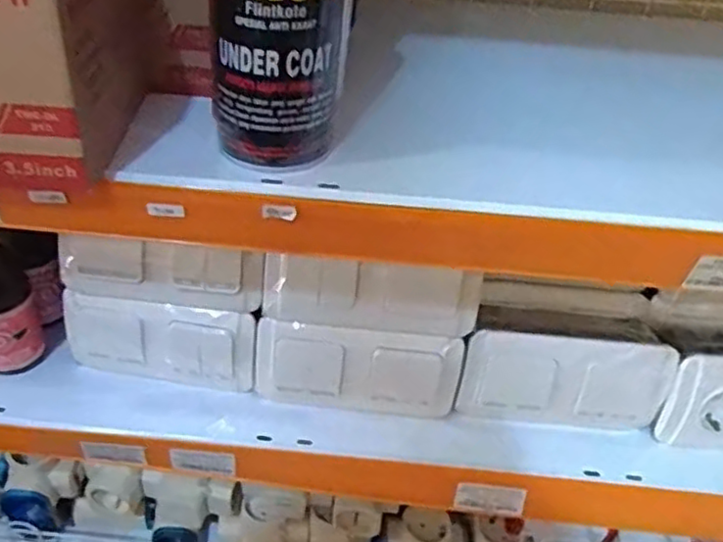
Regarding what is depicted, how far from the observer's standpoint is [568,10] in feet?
2.119

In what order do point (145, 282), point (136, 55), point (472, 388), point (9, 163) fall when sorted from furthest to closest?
point (472, 388), point (145, 282), point (136, 55), point (9, 163)

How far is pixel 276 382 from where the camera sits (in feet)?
1.662

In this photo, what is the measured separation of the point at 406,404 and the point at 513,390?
81mm

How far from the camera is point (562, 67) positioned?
1.751ft

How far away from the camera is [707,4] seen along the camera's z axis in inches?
25.47

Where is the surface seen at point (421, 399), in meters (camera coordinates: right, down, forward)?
(0.044, 0.098, 0.514)

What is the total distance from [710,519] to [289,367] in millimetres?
328

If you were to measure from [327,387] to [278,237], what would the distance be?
0.588 ft

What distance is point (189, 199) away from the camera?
1.117 ft

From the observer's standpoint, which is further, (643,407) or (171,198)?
(643,407)

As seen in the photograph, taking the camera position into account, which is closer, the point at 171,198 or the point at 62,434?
the point at 171,198

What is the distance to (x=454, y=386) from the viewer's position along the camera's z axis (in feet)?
1.660

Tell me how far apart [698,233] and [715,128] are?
0.714 feet

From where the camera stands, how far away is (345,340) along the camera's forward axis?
0.489 meters

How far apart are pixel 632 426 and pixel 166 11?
0.447 meters

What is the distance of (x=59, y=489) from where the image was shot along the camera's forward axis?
0.607 m

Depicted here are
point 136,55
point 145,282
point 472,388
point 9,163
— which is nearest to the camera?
point 9,163

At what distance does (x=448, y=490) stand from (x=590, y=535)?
19.9 centimetres

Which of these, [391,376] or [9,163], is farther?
[391,376]

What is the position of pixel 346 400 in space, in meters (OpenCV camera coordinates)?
(-0.013, 0.099, 0.512)

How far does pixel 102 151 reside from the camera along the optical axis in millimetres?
335

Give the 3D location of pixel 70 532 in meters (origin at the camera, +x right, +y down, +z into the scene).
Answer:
(-0.297, 0.267, 0.647)
